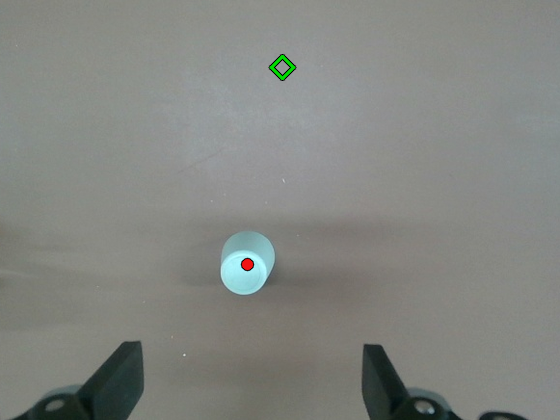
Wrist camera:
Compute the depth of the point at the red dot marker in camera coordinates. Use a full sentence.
The point at the red dot marker sits 451 mm from the camera.
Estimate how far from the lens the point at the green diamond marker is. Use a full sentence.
Relative to the camera, the point at the green diamond marker sits at a depth of 503 mm.
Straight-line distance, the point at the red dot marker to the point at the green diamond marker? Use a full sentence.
A straight line from the point at the red dot marker to the point at the green diamond marker would be 265 mm long.
